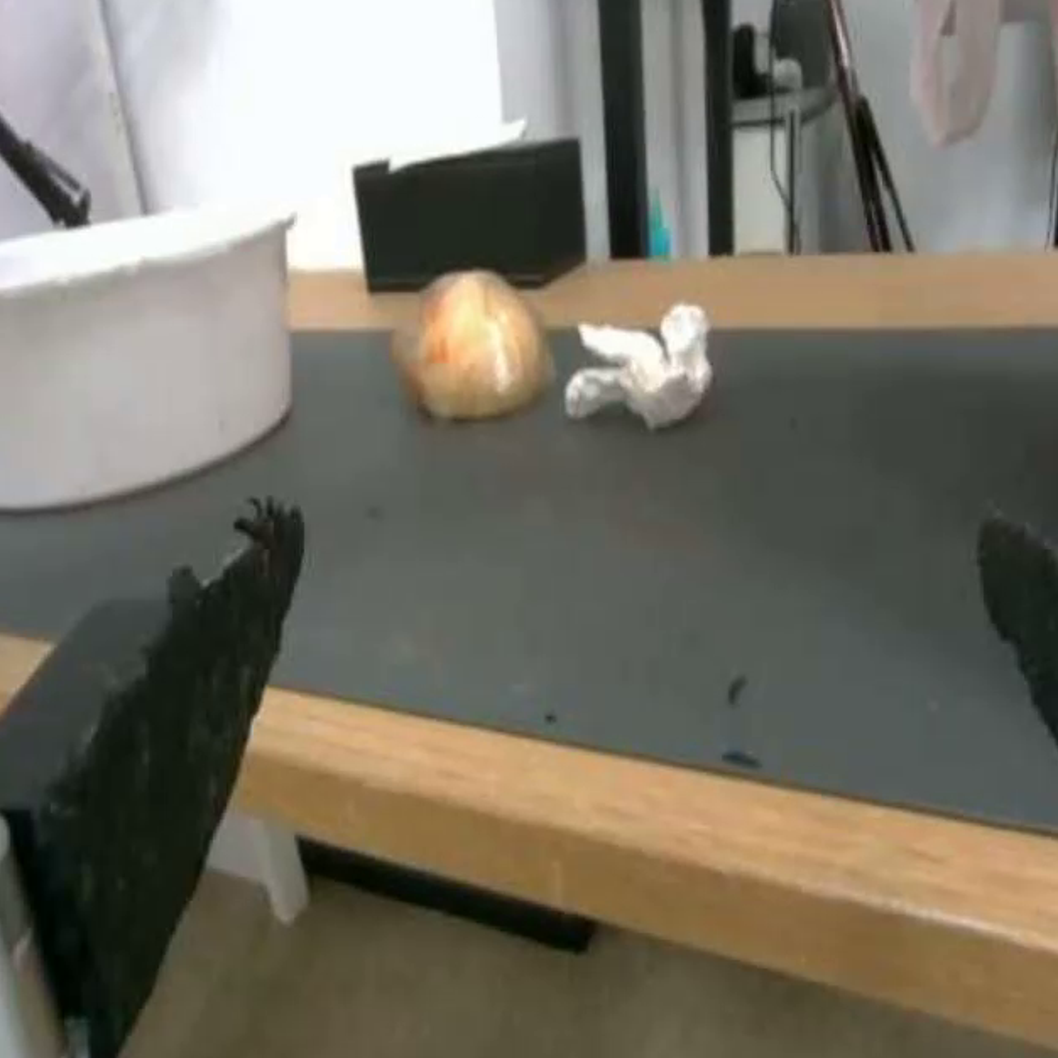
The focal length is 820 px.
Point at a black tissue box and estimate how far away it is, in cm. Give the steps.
Pixel: (502, 208)
Edges: (361, 233), (581, 209)
Span in pixels = √((581 − 361)² + (233 − 209)²) = 221 px
Actual span ≈ 23.6 cm
Depth = focal length × actual span ÷ span in pixels = 820 × 23.6 ÷ 221 = 87.6 cm
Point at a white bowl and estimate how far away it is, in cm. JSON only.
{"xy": [85, 364], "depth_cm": 40.2}
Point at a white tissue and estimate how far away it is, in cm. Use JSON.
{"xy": [654, 377], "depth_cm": 42.8}
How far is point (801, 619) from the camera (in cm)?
29.3
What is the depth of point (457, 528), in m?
0.371
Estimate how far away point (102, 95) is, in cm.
107.5
